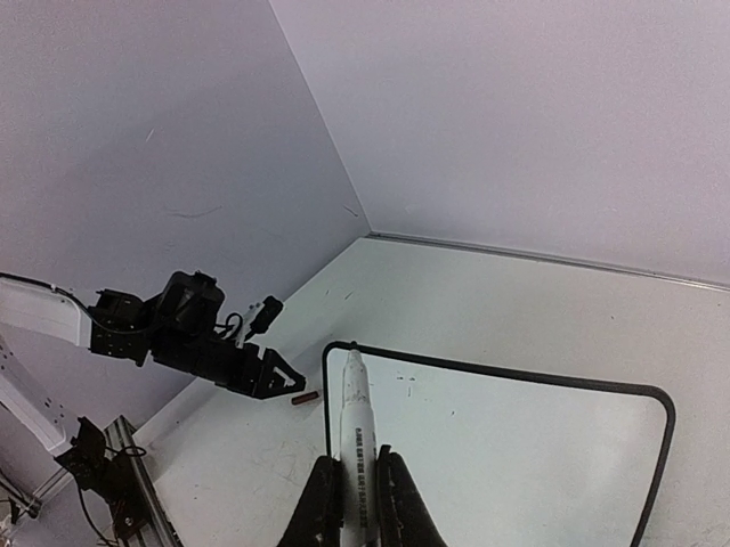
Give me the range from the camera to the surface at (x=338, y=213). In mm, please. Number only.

954

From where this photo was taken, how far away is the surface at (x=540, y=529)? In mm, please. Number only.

225

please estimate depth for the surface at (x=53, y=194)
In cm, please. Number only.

53.5

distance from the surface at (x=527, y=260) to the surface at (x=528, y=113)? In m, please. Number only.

0.257

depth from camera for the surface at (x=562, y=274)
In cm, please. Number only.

58.1

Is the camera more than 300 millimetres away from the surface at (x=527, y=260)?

yes

